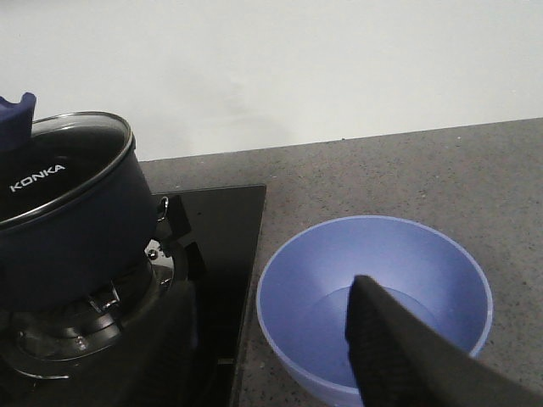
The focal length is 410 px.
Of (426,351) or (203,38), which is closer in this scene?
(426,351)

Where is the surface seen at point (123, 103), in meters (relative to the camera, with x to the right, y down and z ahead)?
(-0.211, -0.128, 0.583)

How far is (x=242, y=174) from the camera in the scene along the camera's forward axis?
563 mm

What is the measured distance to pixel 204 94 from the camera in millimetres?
570

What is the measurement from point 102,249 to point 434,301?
0.252 meters

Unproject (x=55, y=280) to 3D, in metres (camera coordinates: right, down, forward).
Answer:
(-0.153, 0.060, 0.293)

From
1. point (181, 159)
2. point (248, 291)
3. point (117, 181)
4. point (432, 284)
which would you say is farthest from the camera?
point (181, 159)

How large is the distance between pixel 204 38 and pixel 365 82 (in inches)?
8.51

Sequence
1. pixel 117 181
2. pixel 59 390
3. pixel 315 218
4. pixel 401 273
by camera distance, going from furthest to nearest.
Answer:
pixel 315 218, pixel 401 273, pixel 117 181, pixel 59 390

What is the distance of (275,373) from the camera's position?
1.047 feet

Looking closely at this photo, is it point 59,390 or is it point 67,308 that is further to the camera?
point 67,308

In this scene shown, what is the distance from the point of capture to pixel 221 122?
0.594 metres

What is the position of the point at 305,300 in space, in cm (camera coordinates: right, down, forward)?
(2.6, 8.8, 34.7)

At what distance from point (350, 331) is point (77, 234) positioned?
0.229 metres

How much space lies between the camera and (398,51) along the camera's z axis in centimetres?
52.8

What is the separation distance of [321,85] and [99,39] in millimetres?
291

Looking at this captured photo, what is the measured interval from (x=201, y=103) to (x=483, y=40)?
37.0 centimetres

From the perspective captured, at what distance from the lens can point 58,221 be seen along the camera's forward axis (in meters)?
0.271

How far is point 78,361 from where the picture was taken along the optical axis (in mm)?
347

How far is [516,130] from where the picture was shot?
1.784 feet

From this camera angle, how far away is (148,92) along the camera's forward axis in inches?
22.54

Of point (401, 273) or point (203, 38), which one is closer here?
point (401, 273)

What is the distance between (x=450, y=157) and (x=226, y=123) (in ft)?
0.991
